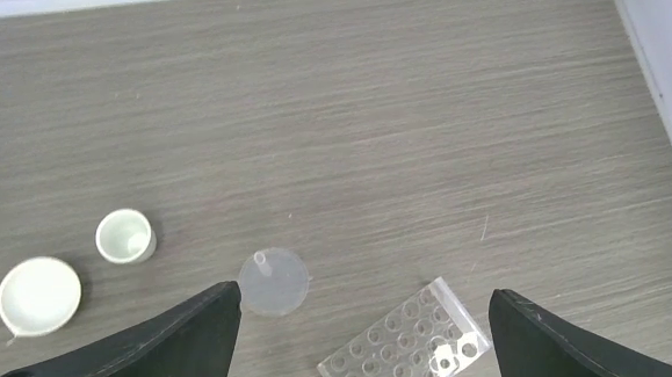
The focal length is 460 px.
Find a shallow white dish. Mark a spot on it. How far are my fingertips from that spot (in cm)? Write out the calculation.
Where the fingertips would meet: at (362, 302), depth: about 14.9 cm
Shallow white dish: at (40, 291), depth: about 38.5 cm
Ahead = object depth - fingertip depth = 38.5 - 14.9 = 23.6 cm
Right of the fingertips: about -28.1 cm
Down from the fingertips: about 2.0 cm
Total distance = sqrt(ahead^2 + right^2 + down^2) = sqrt(23.6^2 + (-28.1)^2 + 2.0^2) = 36.8 cm
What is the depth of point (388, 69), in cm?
49.0
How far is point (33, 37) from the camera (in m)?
0.46
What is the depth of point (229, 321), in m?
0.14
